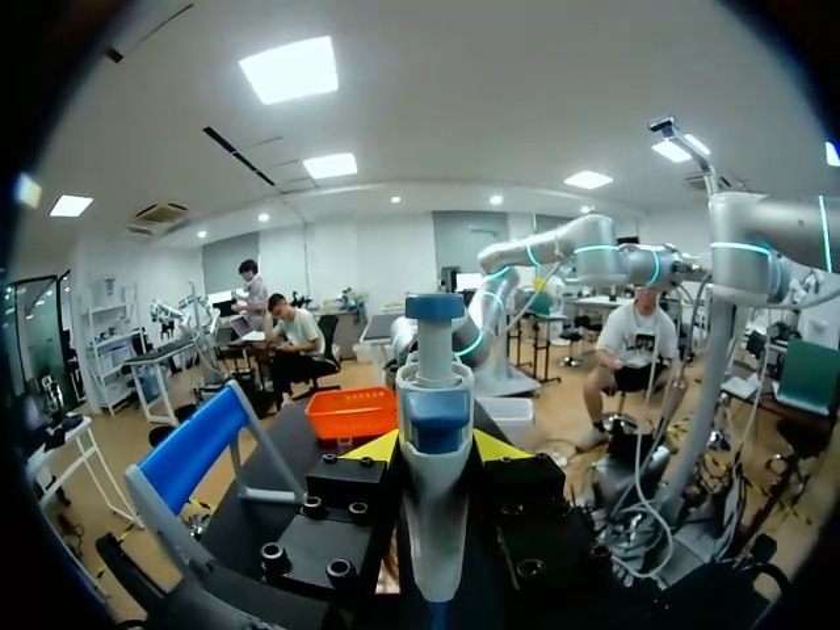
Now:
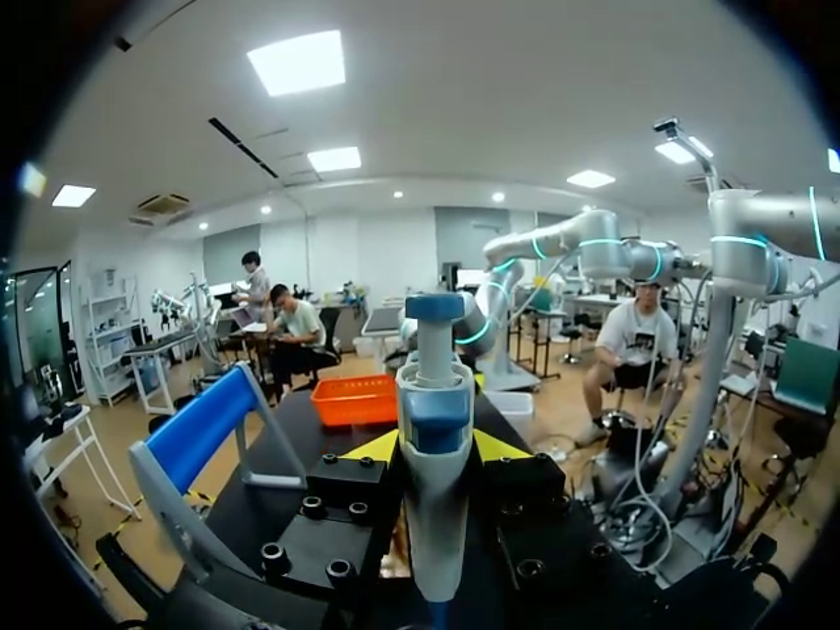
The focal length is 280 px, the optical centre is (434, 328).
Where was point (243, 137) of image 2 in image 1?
[238, 145]
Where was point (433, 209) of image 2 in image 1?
[431, 213]
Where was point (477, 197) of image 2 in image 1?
[474, 200]
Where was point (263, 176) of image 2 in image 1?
[259, 184]
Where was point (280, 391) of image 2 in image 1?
[280, 400]
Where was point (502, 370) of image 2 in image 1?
[501, 375]
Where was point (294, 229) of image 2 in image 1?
[293, 235]
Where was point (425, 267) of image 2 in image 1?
[424, 271]
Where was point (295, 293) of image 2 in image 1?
[294, 301]
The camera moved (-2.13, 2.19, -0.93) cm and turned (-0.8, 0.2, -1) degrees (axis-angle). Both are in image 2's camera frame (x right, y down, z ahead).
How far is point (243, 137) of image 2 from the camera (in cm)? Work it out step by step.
Same point in image 1: (238, 145)
Lens distortion: too large to triangulate
Depth by eye ≈ 166.9 cm
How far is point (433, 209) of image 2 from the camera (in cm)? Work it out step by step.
Same point in image 1: (431, 213)
Lens distortion: too large to triangulate
Depth by eye ≈ 536.8 cm
